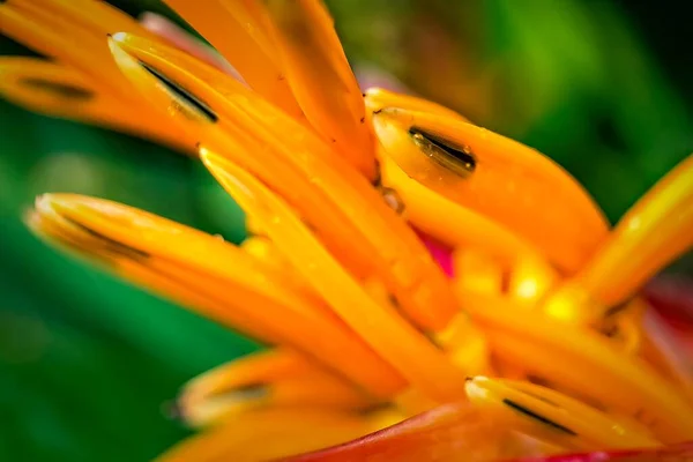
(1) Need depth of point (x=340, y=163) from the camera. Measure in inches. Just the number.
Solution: 3.2
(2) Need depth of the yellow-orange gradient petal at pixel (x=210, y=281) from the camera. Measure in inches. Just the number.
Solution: 3.4
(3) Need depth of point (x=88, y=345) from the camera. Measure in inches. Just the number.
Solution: 4.2
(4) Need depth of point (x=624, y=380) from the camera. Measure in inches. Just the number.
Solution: 3.2
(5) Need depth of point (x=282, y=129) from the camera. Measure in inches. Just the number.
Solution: 3.2
